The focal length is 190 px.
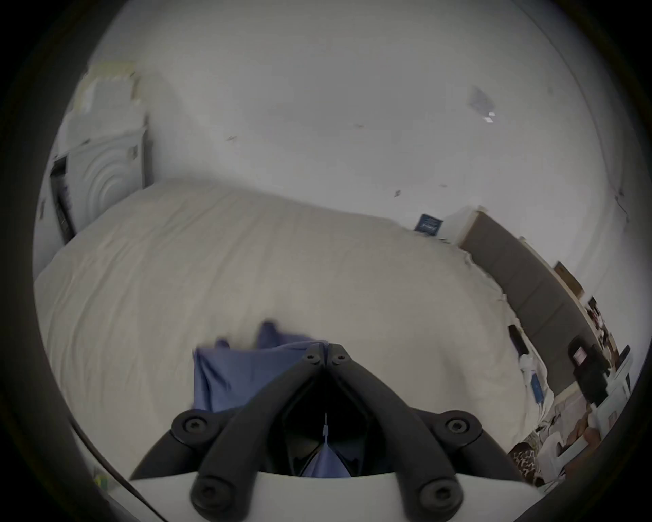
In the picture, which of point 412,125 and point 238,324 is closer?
point 238,324

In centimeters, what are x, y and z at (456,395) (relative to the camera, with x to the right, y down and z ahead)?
(32.1, 33.0, 32.8)

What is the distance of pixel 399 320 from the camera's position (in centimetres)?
48.6

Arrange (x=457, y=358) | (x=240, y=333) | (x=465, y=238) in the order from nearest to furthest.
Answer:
(x=240, y=333)
(x=457, y=358)
(x=465, y=238)

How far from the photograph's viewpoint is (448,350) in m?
0.437

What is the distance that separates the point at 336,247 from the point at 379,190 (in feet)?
1.805

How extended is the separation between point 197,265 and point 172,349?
239 mm

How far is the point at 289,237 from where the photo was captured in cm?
66.1

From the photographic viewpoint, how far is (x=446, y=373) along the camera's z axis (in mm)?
377

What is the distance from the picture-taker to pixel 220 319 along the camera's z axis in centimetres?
35.0

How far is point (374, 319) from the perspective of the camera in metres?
0.468

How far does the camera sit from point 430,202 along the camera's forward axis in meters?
1.059

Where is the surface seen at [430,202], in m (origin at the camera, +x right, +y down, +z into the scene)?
(0.648, -0.370, 1.056)

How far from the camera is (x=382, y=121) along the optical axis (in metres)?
0.791

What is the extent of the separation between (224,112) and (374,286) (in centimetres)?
111.1

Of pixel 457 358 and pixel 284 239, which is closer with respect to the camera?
pixel 457 358

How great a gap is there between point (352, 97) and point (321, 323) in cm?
100.5

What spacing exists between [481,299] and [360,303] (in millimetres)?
618

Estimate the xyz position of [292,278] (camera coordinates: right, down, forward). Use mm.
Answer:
(-90, 44, 507)

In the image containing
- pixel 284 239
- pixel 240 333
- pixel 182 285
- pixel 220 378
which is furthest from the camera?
pixel 284 239

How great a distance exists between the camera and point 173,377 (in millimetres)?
226

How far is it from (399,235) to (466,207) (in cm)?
62.1

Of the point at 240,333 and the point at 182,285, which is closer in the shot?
the point at 240,333
